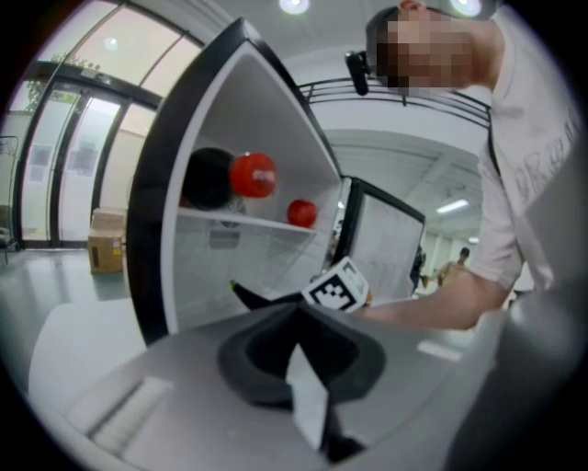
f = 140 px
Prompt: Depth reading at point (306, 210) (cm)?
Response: 33.9

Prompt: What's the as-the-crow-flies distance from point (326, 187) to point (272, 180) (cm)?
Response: 33.9

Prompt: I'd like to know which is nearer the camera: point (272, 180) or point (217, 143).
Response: point (272, 180)

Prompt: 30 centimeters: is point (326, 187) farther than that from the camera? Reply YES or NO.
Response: YES

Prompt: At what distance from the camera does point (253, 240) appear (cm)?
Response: 42.2

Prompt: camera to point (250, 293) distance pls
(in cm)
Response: 28.5

